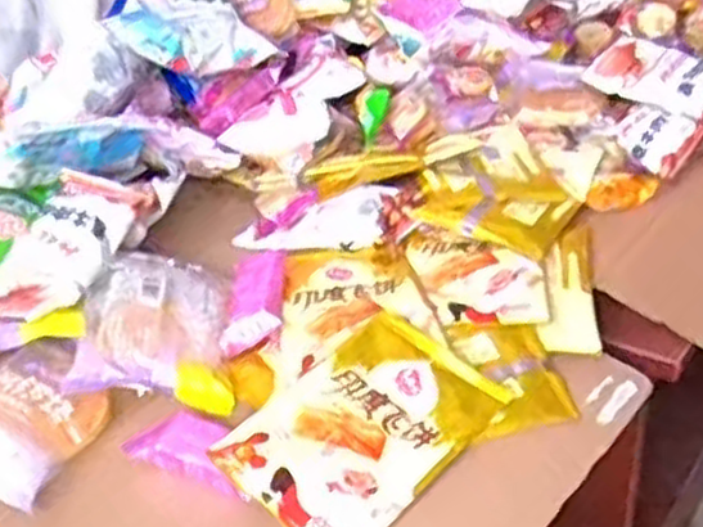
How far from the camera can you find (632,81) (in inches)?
32.17

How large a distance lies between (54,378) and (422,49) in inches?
17.98

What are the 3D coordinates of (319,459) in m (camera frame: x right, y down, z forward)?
(-0.018, 0.109, 0.532)

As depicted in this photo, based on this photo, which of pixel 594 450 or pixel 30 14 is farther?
pixel 30 14

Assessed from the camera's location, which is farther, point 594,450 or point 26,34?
point 26,34

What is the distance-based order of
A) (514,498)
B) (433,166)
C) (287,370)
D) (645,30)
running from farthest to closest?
(645,30) > (433,166) > (287,370) > (514,498)

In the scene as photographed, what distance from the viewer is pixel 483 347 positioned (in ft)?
1.995

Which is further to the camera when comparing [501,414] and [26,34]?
[26,34]

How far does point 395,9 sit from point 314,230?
0.281 meters

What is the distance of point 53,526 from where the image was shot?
20.92 inches

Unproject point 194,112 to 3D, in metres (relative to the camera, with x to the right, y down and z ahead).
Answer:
(-0.132, -0.127, 0.827)

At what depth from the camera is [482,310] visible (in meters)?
0.640

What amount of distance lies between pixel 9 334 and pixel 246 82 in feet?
1.027

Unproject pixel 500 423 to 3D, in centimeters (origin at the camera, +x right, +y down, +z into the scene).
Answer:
(8.9, 9.6, 56.6)

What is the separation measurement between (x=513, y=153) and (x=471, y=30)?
0.130m

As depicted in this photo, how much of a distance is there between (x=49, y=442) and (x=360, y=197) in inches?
11.25

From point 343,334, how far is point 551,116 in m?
0.317

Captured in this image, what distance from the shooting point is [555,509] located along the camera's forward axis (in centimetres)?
52.5

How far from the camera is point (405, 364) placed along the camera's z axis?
0.581 m

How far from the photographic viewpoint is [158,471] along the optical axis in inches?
21.52

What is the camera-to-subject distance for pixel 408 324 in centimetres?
61.1

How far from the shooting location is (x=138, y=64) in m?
0.778

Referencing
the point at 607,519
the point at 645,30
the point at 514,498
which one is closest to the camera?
the point at 514,498
